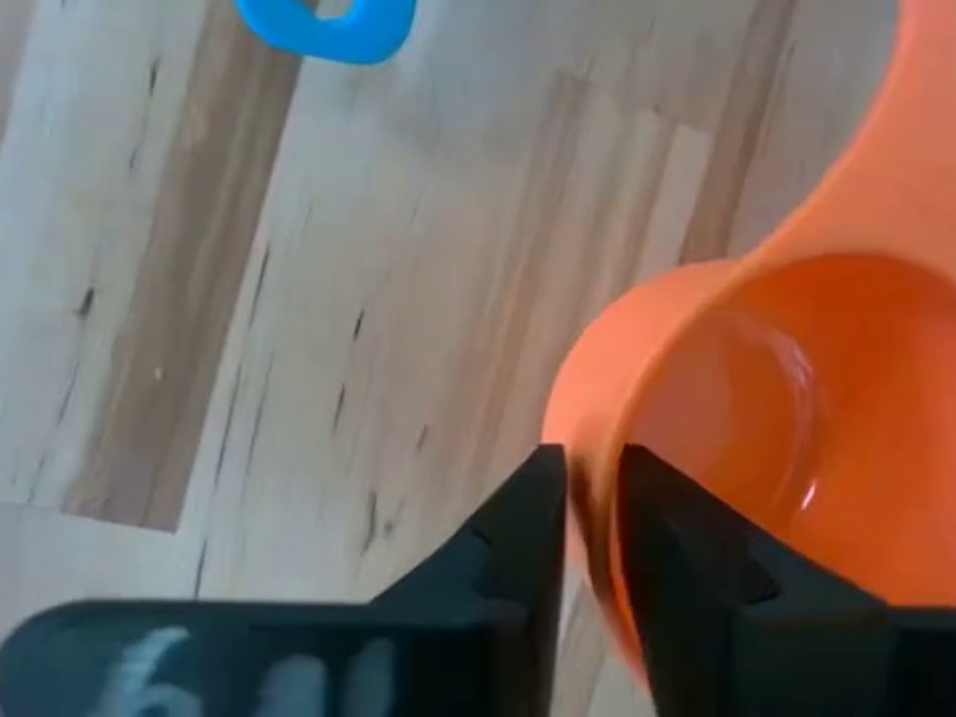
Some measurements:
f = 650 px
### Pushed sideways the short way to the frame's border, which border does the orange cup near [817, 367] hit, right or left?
Right.

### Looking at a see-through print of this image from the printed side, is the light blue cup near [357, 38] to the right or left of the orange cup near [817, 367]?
Left.

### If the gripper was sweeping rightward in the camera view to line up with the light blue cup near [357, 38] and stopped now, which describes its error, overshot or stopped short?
Overshot.

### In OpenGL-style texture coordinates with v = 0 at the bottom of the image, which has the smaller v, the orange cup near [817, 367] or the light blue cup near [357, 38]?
The orange cup.

